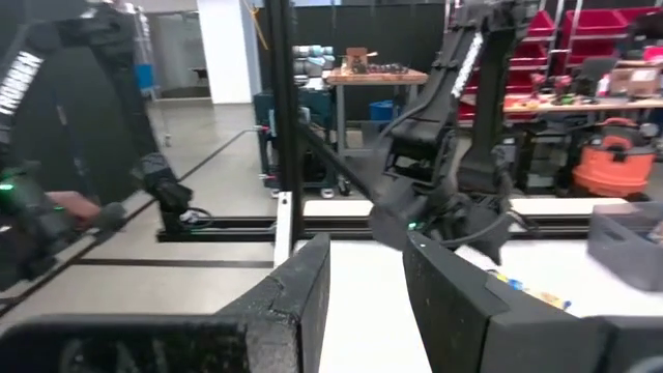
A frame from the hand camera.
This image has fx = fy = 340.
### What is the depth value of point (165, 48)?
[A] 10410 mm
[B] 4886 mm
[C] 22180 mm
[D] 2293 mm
B

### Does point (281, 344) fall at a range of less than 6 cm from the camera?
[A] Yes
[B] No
A

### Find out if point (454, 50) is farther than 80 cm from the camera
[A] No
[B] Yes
A

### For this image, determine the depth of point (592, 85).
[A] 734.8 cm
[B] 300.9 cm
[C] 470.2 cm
B

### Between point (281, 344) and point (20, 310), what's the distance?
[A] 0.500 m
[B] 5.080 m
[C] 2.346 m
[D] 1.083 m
C

